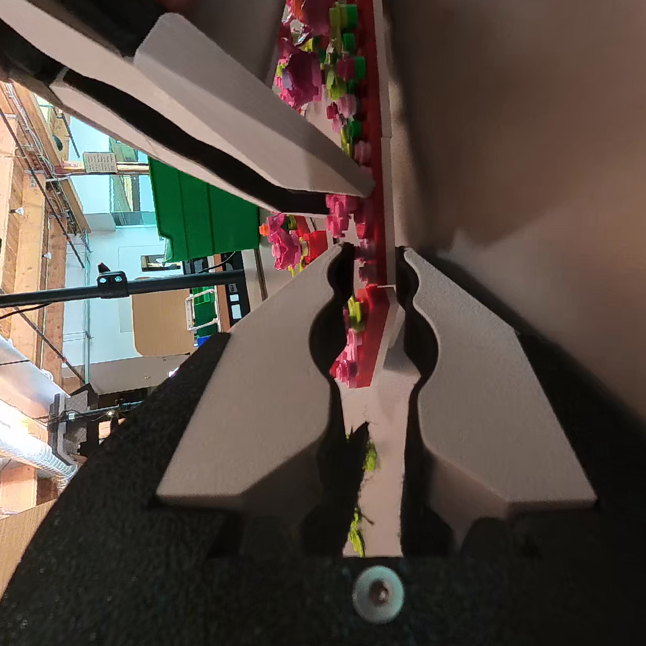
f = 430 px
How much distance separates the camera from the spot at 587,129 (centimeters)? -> 7.4 cm
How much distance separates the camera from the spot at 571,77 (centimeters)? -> 7.6 cm
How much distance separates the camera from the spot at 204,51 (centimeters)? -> 9.9 cm
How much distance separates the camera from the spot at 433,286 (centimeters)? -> 10.8 cm
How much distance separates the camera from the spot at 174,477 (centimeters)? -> 7.1 cm
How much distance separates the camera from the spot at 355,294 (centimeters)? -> 15.2 cm
